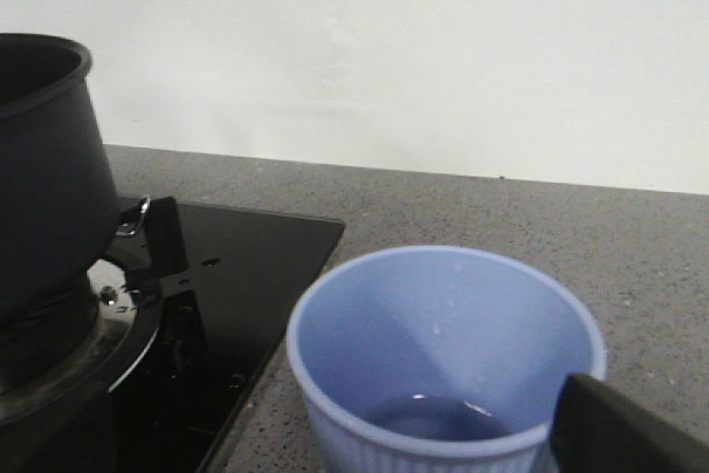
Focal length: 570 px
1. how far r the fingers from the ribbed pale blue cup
86 mm
